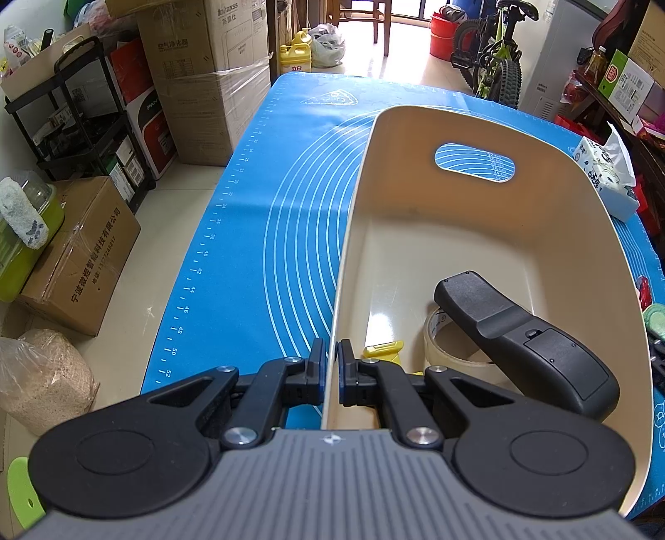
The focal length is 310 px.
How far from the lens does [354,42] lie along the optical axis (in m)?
1.741

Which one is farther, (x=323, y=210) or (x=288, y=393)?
(x=323, y=210)

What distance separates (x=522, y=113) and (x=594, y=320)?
0.482 m

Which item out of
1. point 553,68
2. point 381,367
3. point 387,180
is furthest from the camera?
point 553,68

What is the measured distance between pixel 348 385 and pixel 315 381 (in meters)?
0.013

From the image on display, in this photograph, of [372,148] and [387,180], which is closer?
[372,148]

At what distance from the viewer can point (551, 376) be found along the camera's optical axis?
0.129 m

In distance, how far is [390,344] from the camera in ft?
0.747

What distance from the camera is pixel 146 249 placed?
2.669 feet

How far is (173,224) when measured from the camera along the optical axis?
0.866 m

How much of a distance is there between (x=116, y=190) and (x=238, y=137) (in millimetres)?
438

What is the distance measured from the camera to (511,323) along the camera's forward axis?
16.9cm

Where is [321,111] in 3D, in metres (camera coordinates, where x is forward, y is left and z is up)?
(0.412, 0.017, 0.234)

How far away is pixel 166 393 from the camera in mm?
72

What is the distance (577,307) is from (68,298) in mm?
920

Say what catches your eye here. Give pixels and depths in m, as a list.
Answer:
- blue mat (233, 266): 0.275 m
- cardboard box (239, 25): 0.671 m

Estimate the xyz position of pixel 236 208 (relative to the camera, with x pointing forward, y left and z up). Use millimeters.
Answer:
(311, 102, 66)

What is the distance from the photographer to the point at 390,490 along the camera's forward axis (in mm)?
44
